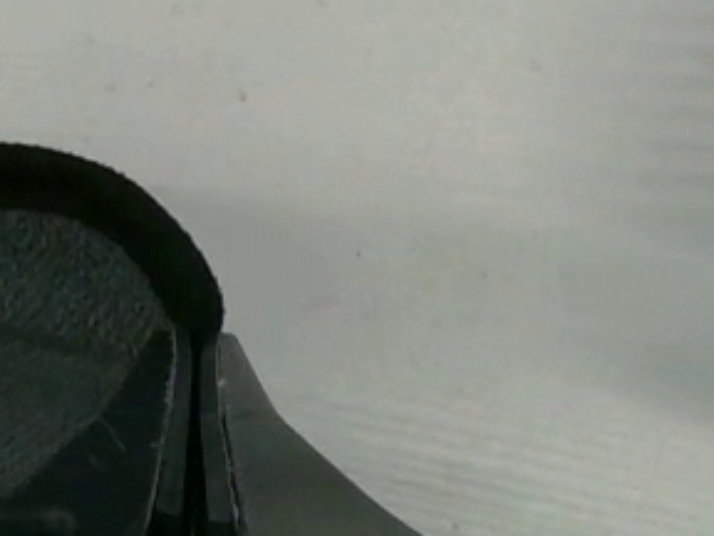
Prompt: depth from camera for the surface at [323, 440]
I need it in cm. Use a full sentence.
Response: Measured from the camera, the surface at [323, 440] is 27.0 cm away.

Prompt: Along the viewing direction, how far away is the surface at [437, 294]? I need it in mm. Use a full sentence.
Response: The surface at [437, 294] sits 283 mm from the camera.

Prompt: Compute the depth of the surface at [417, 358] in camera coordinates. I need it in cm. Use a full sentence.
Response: The surface at [417, 358] lies at roughly 27.7 cm from the camera.

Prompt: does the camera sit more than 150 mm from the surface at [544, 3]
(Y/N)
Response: Y

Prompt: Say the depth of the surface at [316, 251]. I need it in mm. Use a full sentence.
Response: Relative to the camera, the surface at [316, 251] sits at a depth of 288 mm.

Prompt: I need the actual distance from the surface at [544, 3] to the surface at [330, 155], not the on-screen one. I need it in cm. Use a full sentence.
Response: As the crow flies, the surface at [544, 3] to the surface at [330, 155] is 8.2 cm.

